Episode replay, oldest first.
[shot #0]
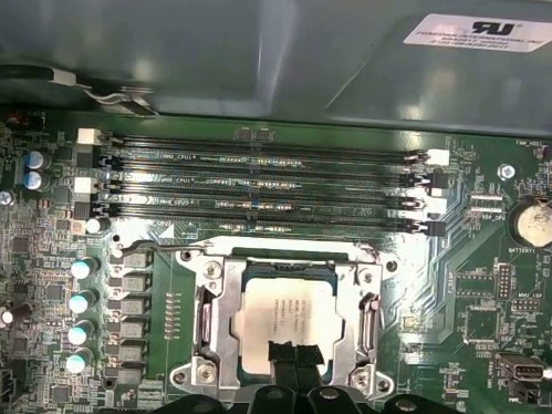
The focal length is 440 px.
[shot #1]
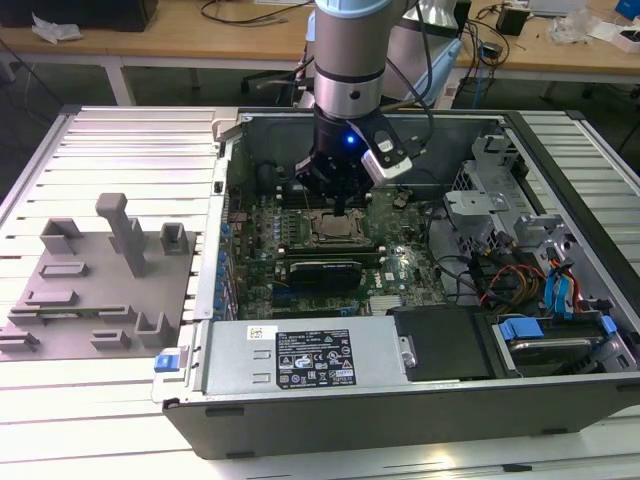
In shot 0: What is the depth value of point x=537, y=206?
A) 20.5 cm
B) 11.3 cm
A
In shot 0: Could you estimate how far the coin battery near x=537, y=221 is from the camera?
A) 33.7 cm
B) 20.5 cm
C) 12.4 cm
B
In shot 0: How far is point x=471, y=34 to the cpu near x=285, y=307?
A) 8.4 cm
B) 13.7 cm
B
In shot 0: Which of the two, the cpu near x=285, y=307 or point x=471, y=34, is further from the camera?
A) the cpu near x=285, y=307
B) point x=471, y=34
A
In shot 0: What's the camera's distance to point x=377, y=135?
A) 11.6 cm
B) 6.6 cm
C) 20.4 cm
C
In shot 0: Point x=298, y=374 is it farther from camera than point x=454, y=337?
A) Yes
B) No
B
